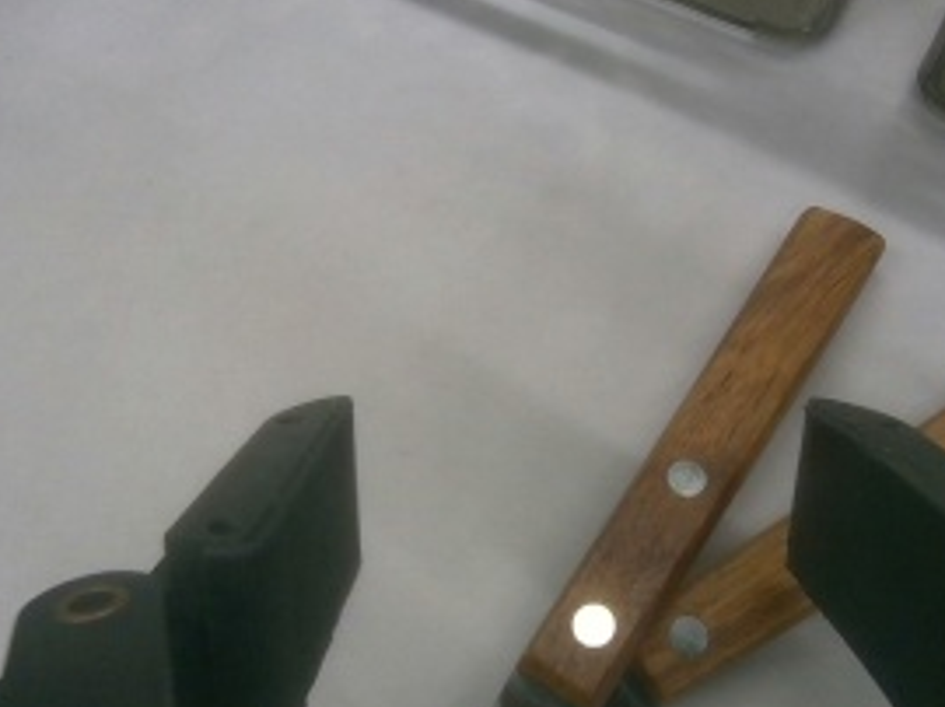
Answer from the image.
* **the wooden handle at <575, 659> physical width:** 0.014m.
